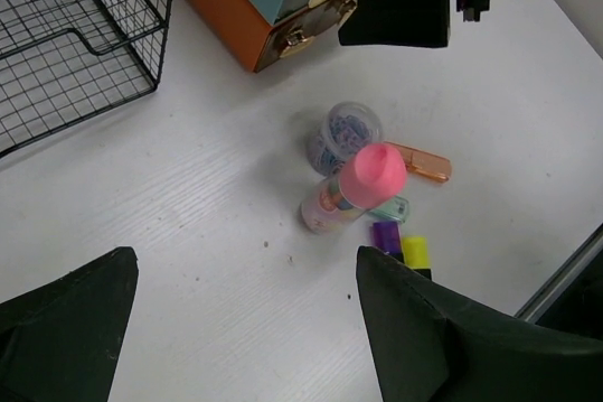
Q1. Based on this wrist cam shot, is the pink-capped bottle @ (373, 178) left of where the TCP is now? Return a boolean.
A1. False

Q2. What side-to-side motion aligns the claw with the orange highlighter @ (432, 167)?
A2. Right: 19.0 centimeters.

Q3. How far in front of the end effector tip, along its axis, is the pink-capped bottle @ (373, 178)?
A3. 12.6 centimeters.

Q4. Would a 50 centimeters advance of the TCP along its approach vector fall short of the orange highlighter @ (432, 167)? Return a boolean.
A4. False

